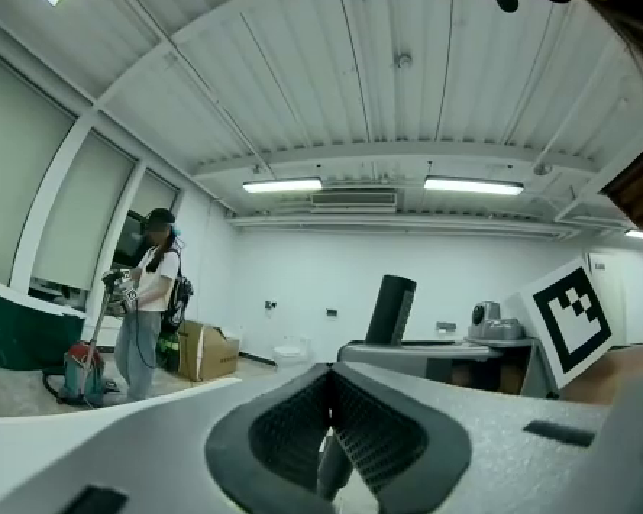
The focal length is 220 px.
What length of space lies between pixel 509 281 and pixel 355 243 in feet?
8.843

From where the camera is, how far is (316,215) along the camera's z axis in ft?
12.056

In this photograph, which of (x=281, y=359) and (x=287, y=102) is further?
(x=281, y=359)

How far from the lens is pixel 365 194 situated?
9.953 ft

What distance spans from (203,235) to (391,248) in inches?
131.32

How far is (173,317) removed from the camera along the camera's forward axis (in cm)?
147.1

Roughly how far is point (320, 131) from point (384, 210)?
5.080ft

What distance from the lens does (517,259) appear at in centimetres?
295.7

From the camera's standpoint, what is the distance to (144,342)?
123.5 cm

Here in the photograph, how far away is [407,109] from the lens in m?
1.809

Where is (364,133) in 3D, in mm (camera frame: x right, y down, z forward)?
(475, -1380, 2235)

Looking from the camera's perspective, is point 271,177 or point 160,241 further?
point 271,177

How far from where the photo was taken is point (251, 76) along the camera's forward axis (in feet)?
5.412

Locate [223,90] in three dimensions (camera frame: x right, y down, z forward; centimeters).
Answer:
(-100.0, -170.0, 181.0)

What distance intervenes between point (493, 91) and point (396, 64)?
0.919m

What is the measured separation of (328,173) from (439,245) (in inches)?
85.54

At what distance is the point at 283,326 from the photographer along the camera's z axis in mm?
3705

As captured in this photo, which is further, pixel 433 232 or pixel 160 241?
pixel 433 232

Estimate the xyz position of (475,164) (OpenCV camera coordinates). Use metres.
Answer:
(1.905, -1.152, 2.257)

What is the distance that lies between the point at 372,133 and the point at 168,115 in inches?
97.26

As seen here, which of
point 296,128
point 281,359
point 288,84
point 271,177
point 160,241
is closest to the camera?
point 160,241

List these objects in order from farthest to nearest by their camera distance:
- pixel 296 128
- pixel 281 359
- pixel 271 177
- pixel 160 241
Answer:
pixel 271 177 > pixel 281 359 > pixel 296 128 > pixel 160 241

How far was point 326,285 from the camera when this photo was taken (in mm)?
3711
